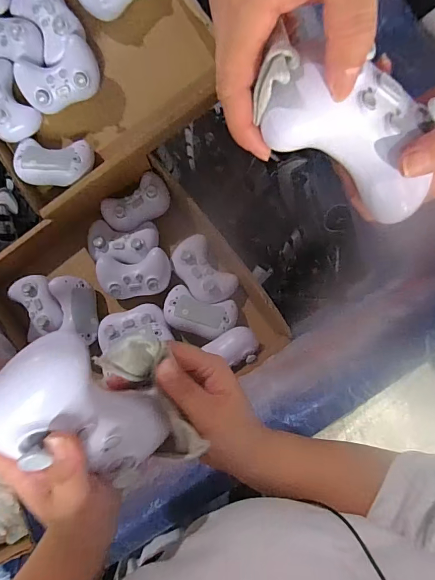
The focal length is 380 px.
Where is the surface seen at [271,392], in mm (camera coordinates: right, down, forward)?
(53, 104, 374)

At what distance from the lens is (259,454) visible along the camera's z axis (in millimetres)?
257

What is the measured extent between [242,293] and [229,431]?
1.214ft

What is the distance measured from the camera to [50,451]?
173 mm

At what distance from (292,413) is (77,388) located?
21.9 centimetres

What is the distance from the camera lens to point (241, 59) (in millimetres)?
188

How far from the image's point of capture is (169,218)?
2.102 feet

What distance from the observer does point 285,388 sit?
0.37m

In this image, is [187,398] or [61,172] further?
[61,172]

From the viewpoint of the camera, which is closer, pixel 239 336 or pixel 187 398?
pixel 187 398

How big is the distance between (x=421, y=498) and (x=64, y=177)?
0.55 metres

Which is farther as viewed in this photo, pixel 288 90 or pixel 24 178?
pixel 24 178

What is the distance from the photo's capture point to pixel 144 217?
0.61 m

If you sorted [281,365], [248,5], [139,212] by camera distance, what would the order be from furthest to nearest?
1. [139,212]
2. [281,365]
3. [248,5]

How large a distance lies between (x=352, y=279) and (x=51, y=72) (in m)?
0.56

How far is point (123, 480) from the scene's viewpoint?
21.9cm

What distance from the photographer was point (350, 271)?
676 millimetres

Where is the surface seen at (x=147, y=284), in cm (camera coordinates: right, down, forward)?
(-11.0, -0.7, 58.1)

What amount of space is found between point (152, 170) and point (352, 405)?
18.65 inches

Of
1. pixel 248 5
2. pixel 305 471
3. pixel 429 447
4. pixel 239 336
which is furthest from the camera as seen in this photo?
pixel 429 447

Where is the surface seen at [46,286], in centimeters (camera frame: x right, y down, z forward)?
(-27.3, -0.4, 58.6)

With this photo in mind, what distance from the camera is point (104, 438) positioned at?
203 mm

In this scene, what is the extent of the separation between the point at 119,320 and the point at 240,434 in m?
0.37
